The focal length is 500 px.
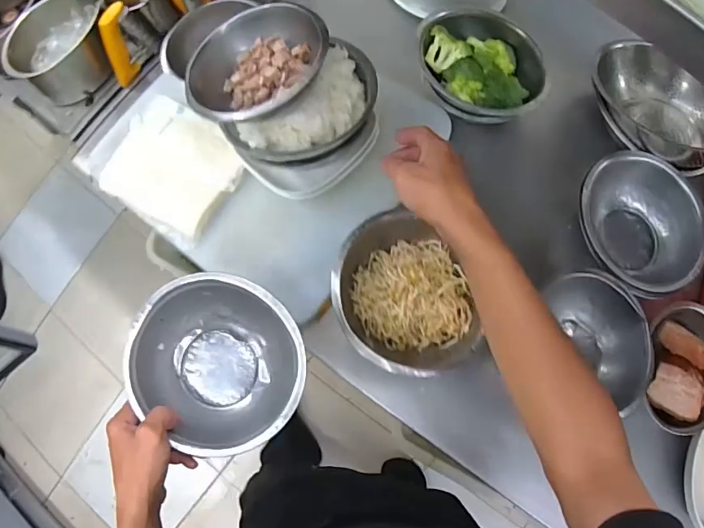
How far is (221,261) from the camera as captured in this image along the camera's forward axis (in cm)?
56.4

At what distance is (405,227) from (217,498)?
3.388 feet

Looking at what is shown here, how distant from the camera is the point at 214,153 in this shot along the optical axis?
59.5 centimetres

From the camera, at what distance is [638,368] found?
44.0 centimetres

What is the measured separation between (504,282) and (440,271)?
0.175 meters

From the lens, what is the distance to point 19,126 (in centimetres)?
152.1

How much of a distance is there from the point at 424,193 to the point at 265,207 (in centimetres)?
24.9

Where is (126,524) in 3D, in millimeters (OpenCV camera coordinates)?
(-190, 222, 353)

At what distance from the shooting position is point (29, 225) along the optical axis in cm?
143.5

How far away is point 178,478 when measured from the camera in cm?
124.9

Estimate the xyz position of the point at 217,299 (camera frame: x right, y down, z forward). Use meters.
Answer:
(-0.136, 0.036, 0.495)

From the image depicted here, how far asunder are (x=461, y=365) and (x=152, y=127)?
0.489 meters

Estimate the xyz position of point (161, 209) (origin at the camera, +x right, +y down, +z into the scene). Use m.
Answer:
(-0.231, -0.070, 0.578)

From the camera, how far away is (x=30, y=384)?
51.02 inches

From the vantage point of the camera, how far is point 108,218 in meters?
1.518

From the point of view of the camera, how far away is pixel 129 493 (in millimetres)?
367
